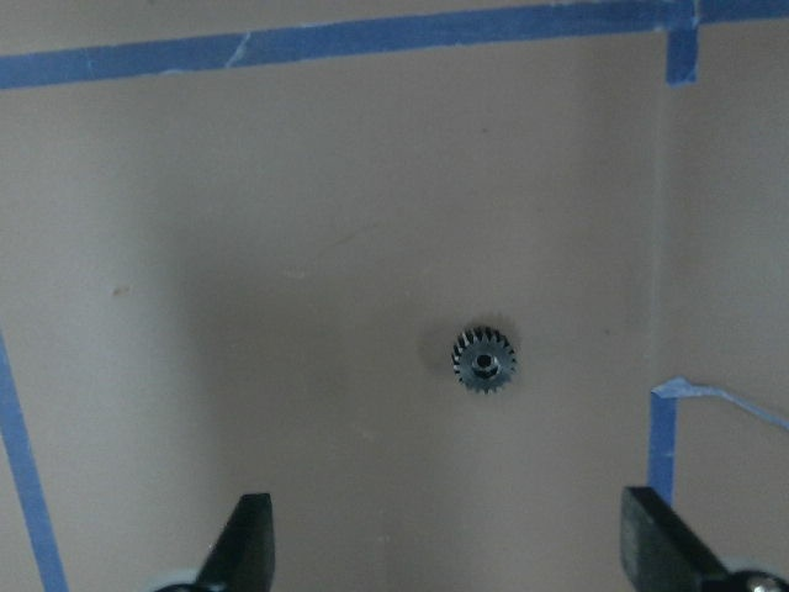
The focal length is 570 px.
Relative to the hand, does the gear fall on the left or right? Answer: right
What forward distance along the approach axis separates the fingertips from the gear (mm)? Answer: around 42 mm
State the up/down offset of the gear from the gripper's pointing line in the gripper's own frame. Measure in mm. Answer: up by 33 mm
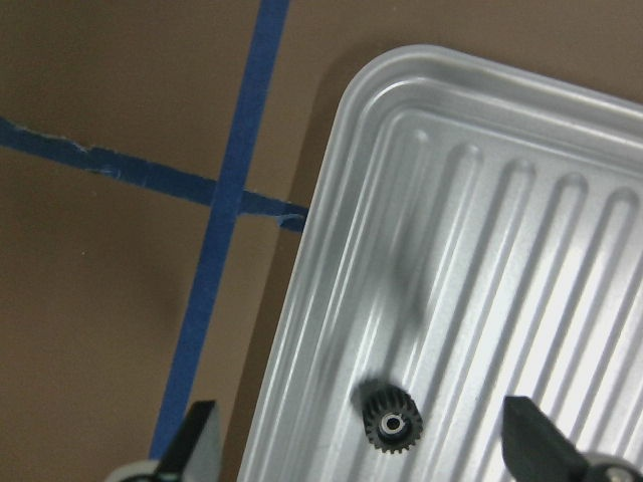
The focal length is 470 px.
Relative to the hand, does the small black toothed bearing gear fall on the left or right? Answer: right
What forward distance along the approach axis separates the fingertips from the small black toothed bearing gear (mm)? Answer: around 11 mm
State the up/down offset of the small black toothed bearing gear from the gripper's pointing line in the gripper's own frame. Measure in mm. Answer: down by 7 mm
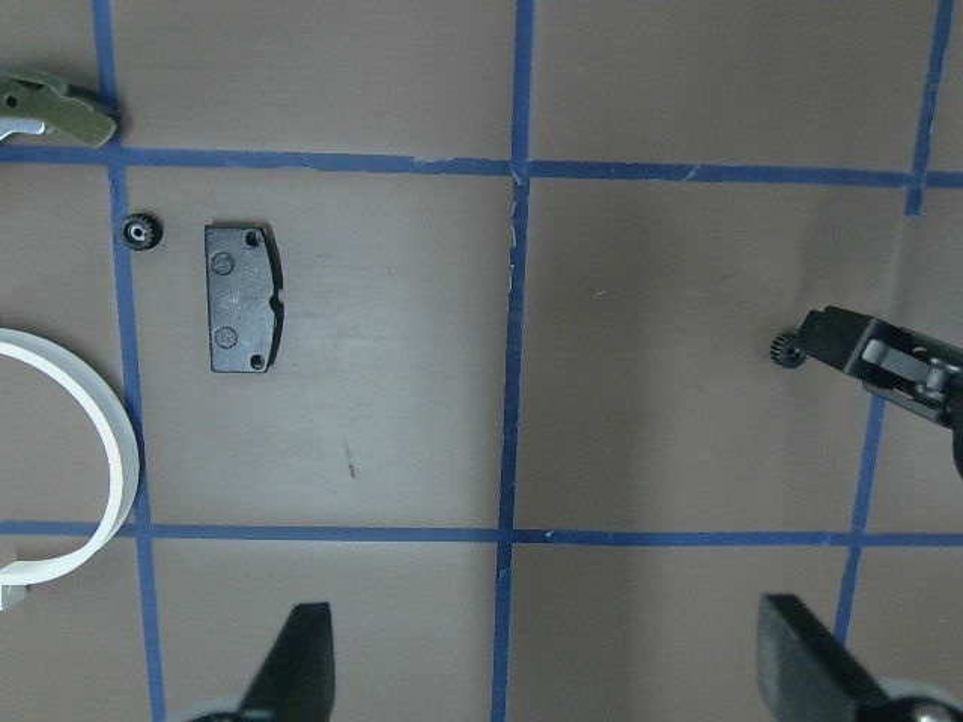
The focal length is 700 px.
Relative to the hand, does the small black toothed bearing gear at (142, 232) fall on the left or right? Answer: left
What forward distance along the approach axis separates the fingertips from the small black toothed bearing gear at (142, 232) (mm)? Answer: around 267 mm
State the up/down offset of the small black toothed bearing gear at (142, 232) from the gripper's pointing line in the gripper's own frame. Measure in mm. Answer: up by 106 mm
